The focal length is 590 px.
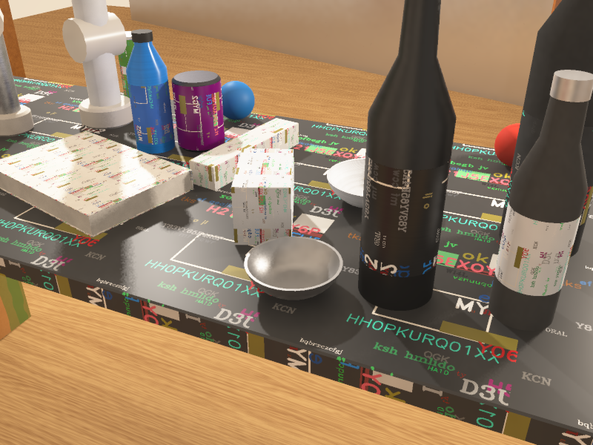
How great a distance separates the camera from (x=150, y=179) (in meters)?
0.770

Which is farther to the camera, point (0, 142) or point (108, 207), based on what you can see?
point (0, 142)

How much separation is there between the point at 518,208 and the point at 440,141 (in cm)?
9.0

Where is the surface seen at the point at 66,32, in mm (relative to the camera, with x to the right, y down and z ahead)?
(-372, -307, 957)

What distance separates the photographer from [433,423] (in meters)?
1.385

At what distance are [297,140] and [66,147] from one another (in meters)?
0.348

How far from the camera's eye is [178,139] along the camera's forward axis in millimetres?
932

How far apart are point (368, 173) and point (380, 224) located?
0.047 m

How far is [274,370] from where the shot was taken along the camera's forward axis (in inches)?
60.54

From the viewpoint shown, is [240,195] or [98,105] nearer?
[240,195]

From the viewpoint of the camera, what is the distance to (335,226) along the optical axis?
2.363ft

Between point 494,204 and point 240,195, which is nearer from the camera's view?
point 240,195

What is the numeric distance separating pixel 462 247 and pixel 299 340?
0.807ft

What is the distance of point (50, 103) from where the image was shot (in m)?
1.133

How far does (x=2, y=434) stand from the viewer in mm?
1361

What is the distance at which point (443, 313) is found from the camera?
57.3cm

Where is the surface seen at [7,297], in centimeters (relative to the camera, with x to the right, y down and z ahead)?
(-79.9, 20.8, 164.0)

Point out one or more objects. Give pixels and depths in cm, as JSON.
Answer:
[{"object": "can", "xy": [199, 110], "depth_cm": 88.6}, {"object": "bottle", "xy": [544, 211], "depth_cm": 49.1}, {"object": "box", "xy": [262, 196], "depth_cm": 65.1}]
